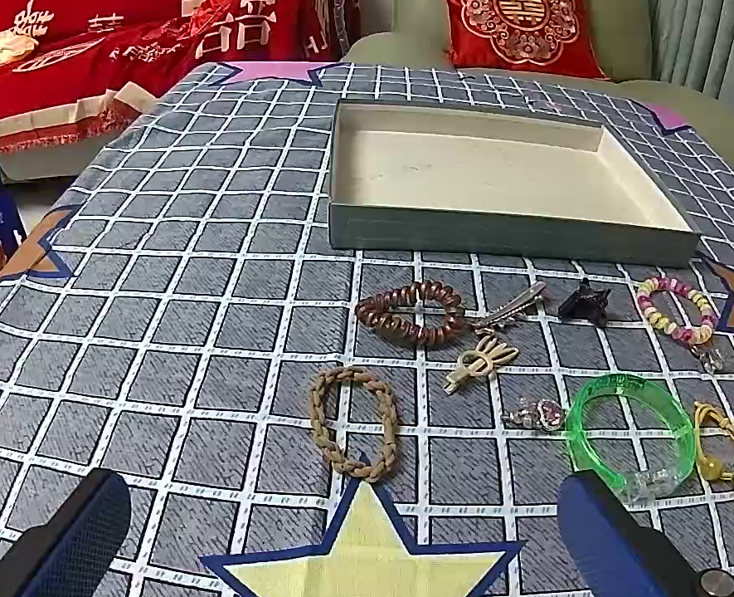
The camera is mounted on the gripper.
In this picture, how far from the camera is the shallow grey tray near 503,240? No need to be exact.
roughly 34 centimeters
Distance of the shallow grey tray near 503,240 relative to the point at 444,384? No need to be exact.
roughly 12 centimeters
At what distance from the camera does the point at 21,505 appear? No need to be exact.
roughly 19 centimeters
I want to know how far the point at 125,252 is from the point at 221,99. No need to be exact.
roughly 30 centimeters
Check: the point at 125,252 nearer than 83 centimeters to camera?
yes
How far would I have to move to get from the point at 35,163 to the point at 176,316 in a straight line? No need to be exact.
roughly 128 centimeters
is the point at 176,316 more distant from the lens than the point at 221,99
no
